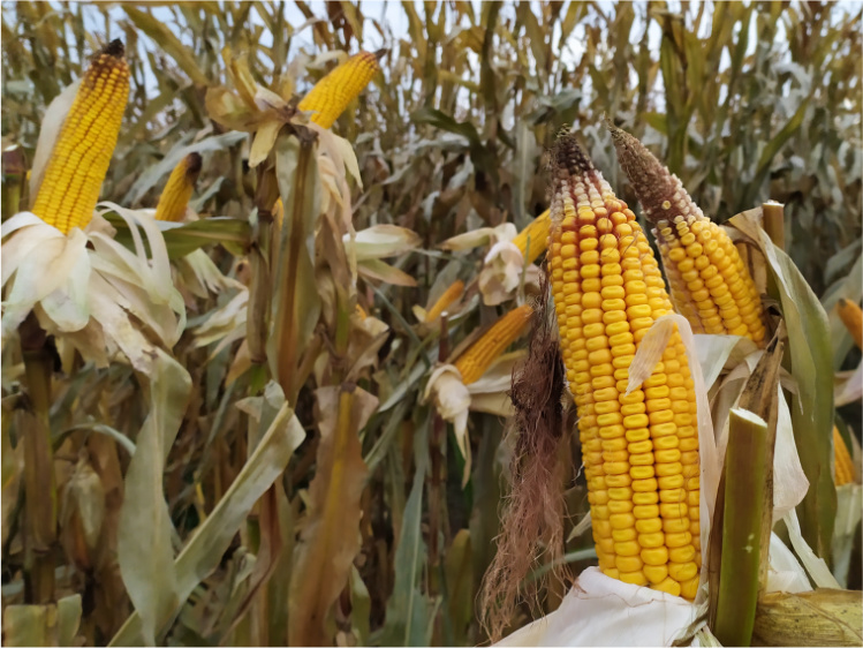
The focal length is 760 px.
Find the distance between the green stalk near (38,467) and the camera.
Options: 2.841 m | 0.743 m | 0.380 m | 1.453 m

0.743 m

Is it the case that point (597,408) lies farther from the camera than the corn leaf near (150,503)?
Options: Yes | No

No

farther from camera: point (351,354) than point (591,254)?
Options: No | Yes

Yes

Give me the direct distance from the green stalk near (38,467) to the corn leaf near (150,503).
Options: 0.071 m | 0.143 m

0.143 m

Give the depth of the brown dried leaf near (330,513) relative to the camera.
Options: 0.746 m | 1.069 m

0.746 m

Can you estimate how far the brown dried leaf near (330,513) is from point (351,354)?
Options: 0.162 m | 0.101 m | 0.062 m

0.162 m

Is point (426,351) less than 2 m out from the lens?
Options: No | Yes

Yes

